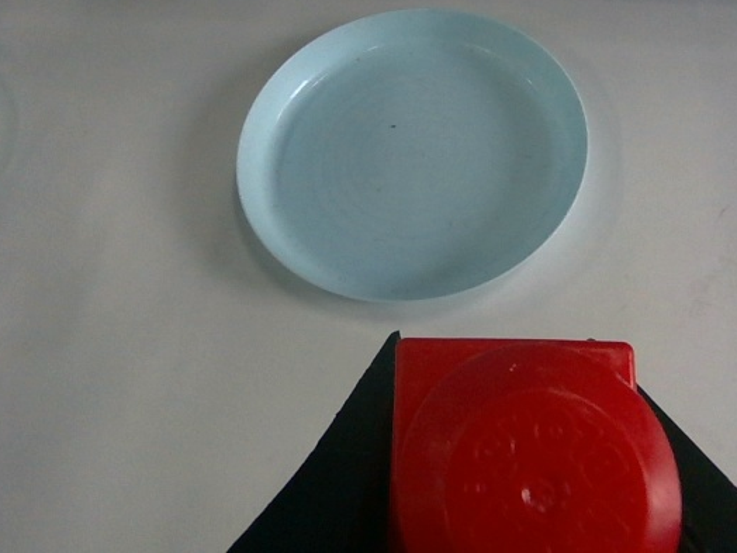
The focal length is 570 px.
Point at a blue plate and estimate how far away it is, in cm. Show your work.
Pixel: (412, 155)
Edge pixels: (238, 155), (585, 155)
Span in pixels = 585 - 238 = 347 px
Physical span ≈ 18.0 cm
Depth = focal length × physical span / span in pixels = 570 × 18.0 / 347 = 29.6 cm
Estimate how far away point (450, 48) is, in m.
0.338
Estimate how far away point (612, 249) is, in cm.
27.7
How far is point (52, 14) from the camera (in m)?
0.388
